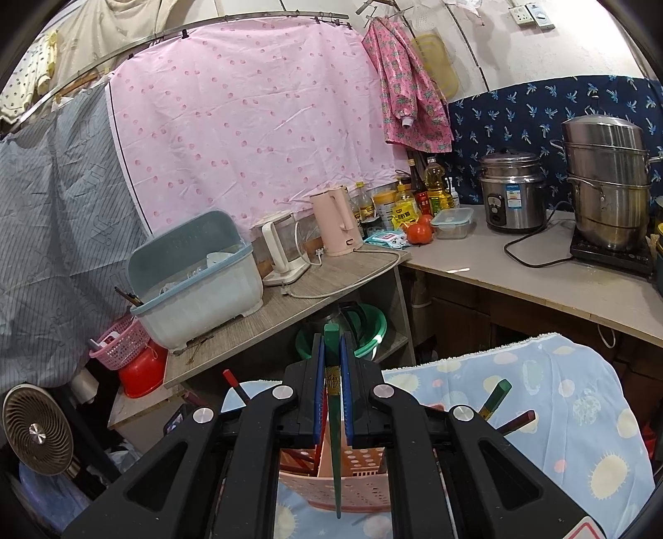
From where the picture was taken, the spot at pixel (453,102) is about 86.9 cm away.
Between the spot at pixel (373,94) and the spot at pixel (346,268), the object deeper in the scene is the spot at pixel (373,94).
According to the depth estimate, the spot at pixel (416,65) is 81.6 cm from the camera.
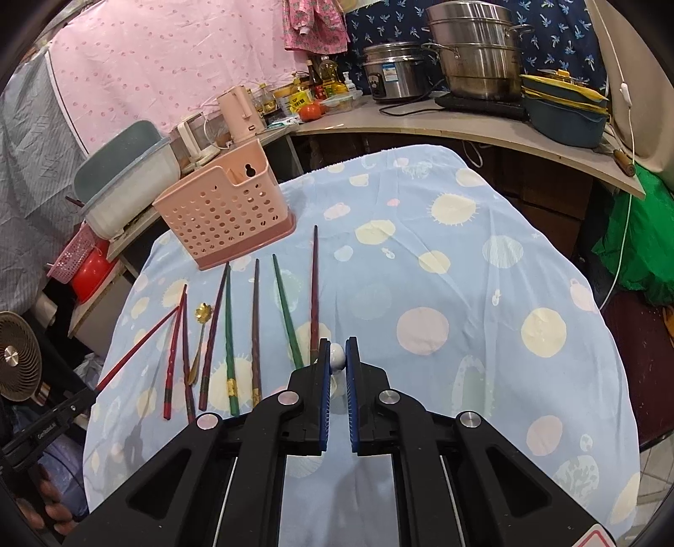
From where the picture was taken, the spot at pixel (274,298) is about 30.6 cm away.
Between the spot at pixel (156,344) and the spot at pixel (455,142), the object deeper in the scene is the spot at pixel (455,142).
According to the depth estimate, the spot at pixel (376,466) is 15.0 cm from the camera.
